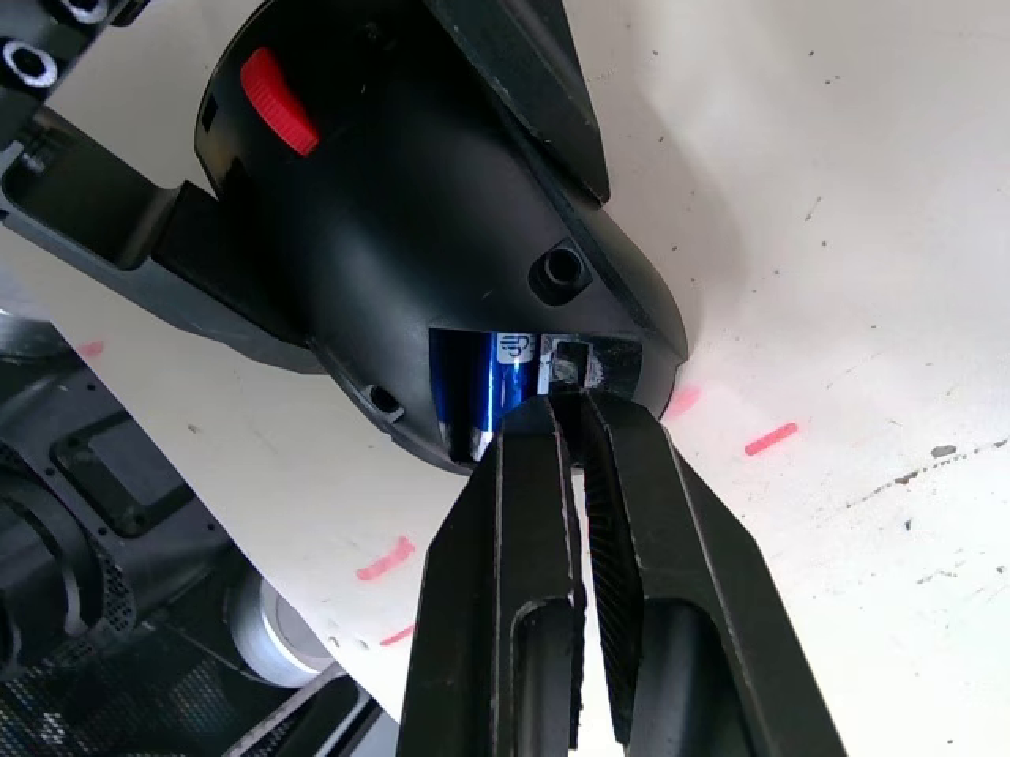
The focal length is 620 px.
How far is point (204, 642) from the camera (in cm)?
33.5
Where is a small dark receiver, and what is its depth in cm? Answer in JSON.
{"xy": [573, 363], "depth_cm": 11.4}
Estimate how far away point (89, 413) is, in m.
0.312
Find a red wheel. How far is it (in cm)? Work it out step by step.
Pixel: (276, 95)
Edges: (250, 58), (306, 155)
Size in the image = √((306 − 250)² + (155 − 58)²) = 112 px
Physical size ≈ 1.9 cm
Depth = focal length × physical size ÷ size in the image = 620 × 1.9 ÷ 112 = 10.5 cm
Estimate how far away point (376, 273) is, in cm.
10.6
